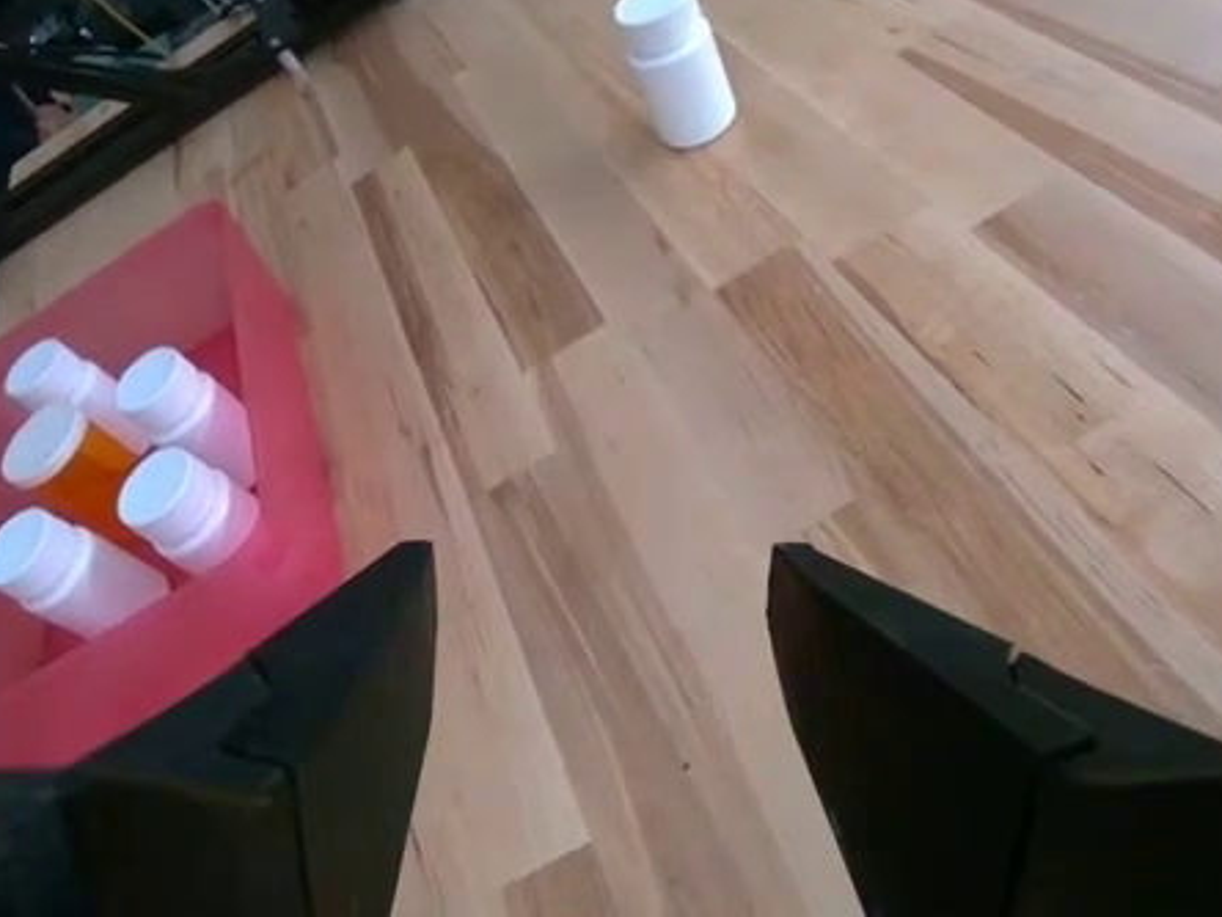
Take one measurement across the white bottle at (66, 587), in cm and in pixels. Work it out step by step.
Actual size ~ 4.0 cm
Opposite edges: (48, 621), (96, 534)
Size in the image = sqrt((96 - 48)**2 + (621 - 534)**2) = 99 px
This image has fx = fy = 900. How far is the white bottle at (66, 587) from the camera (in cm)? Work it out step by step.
Depth = focal length * actual size / size in the image = 900 * 4.0 / 99 = 36.4 cm
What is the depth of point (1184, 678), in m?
0.23
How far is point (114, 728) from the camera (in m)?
0.36
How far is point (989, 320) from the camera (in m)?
0.31
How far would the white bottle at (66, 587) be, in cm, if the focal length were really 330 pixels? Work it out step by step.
Depth = focal length * actual size / size in the image = 330 * 4.0 / 99 = 13.3 cm
